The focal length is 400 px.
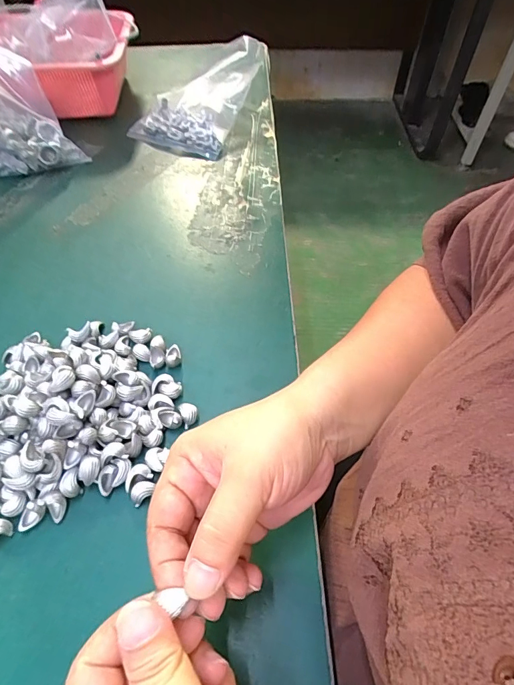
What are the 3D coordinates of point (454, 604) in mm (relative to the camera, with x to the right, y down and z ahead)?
(70, 93, 143)

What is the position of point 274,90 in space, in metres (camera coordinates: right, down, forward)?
(0.087, -1.242, 1.979)

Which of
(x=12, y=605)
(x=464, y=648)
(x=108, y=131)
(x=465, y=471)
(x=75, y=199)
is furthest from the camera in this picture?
(x=108, y=131)

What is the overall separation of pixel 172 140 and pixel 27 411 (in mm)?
408

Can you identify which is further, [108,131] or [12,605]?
[108,131]

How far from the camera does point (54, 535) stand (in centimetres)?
25.9

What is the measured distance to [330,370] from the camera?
0.771 feet

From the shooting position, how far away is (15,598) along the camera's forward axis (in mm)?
239

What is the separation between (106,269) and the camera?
0.402 meters

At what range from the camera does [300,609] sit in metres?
0.234

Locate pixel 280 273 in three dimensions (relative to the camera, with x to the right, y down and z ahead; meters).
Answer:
(0.023, -0.068, 0.396)

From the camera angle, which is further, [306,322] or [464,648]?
[306,322]

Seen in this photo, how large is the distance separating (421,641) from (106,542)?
0.192 metres

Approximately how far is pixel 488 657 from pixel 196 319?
294 mm

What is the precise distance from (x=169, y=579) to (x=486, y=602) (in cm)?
12.4

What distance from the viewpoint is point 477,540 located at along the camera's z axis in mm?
144

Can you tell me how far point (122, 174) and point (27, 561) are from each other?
42.5 cm

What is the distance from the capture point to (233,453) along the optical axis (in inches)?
7.48

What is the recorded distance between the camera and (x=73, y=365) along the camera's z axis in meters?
0.304

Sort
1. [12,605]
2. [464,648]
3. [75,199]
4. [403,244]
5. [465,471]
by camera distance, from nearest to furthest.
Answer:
[464,648] < [465,471] < [12,605] < [75,199] < [403,244]

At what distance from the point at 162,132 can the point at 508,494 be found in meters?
0.557

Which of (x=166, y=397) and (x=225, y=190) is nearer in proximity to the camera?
(x=166, y=397)

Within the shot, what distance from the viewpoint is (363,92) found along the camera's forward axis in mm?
2129
